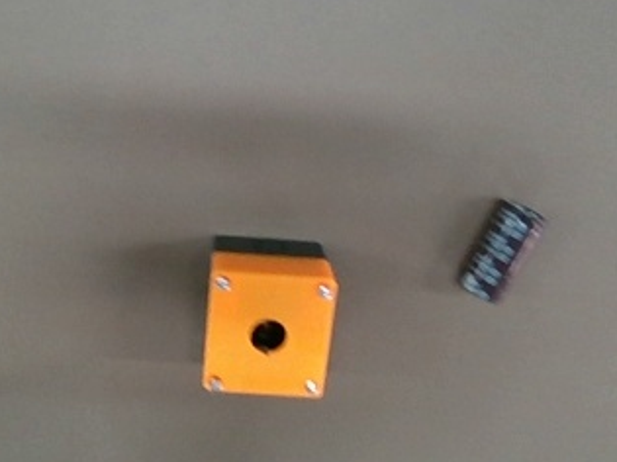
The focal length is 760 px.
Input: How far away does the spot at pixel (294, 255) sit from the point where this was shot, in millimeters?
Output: 470
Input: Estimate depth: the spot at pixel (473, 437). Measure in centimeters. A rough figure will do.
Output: 56
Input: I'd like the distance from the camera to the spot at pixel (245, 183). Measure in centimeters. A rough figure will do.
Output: 48
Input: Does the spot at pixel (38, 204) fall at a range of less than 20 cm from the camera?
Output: no
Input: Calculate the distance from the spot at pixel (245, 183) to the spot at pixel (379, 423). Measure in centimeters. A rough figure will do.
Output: 20
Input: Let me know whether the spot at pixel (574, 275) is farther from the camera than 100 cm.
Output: no
